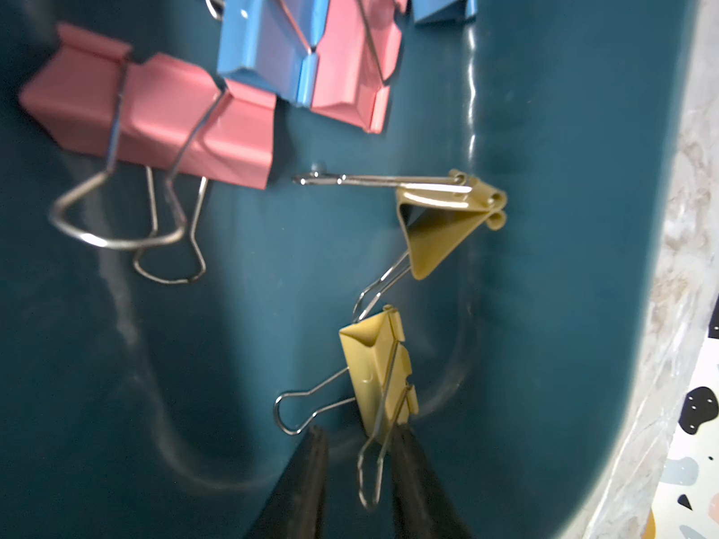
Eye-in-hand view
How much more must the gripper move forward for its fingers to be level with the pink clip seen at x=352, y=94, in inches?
1.5 in
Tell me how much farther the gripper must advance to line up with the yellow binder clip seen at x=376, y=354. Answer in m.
0.024 m
